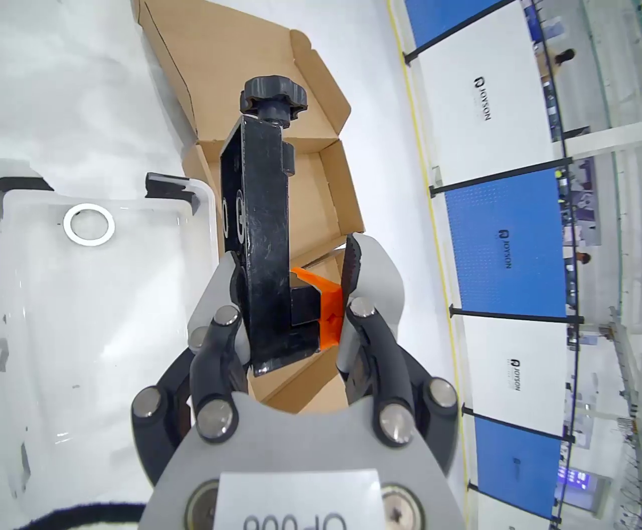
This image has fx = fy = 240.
Question: The black bracket at (261, 226) is it farther from camera than the spot at pixel (220, 57)?
Answer: no

Question: Can you tell how far the spot at pixel (498, 165) is from the camera? Tell me briefly.
Answer: Around 218 cm.

Question: Give me the direct distance from the spot at pixel (220, 57) to the black bracket at (261, 226). Tell me briefly.
Answer: approx 44 cm

